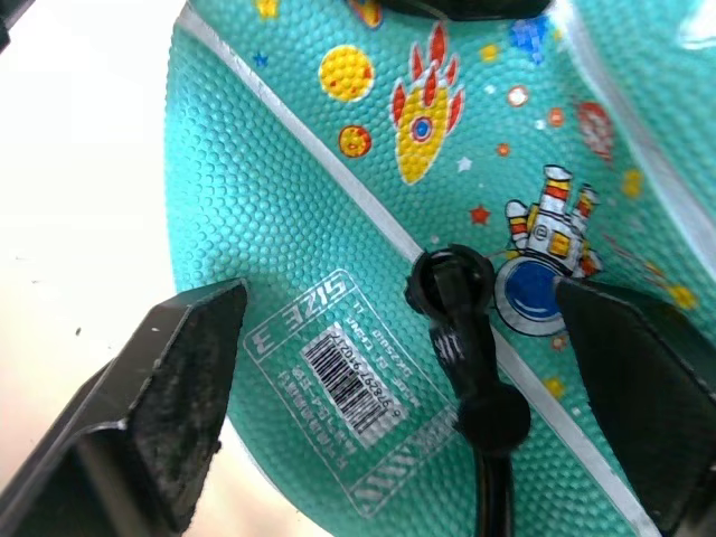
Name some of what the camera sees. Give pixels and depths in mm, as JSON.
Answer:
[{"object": "ball", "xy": [337, 224], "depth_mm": 110}]

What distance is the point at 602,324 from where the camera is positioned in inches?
3.14

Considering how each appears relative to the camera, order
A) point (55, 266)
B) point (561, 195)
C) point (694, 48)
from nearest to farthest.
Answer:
point (694, 48), point (561, 195), point (55, 266)

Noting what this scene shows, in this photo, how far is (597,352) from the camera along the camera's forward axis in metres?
0.081

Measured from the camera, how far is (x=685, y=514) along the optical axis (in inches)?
2.51

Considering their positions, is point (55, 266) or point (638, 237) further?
point (55, 266)

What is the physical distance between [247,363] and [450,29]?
0.284 feet

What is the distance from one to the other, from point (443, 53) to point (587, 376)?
0.073 meters

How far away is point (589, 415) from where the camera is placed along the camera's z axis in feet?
0.305

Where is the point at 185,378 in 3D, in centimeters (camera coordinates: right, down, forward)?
(-2.7, 1.8, 6.8)

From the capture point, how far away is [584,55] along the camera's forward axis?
0.079 metres

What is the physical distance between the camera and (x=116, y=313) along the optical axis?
17.1 cm

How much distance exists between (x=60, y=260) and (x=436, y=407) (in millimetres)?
160

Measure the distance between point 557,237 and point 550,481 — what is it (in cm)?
5.3

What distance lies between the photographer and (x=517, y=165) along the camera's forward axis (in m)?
0.097

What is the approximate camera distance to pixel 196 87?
0.099 metres

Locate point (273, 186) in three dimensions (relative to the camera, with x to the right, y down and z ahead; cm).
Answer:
(-2.0, -1.9, 10.5)
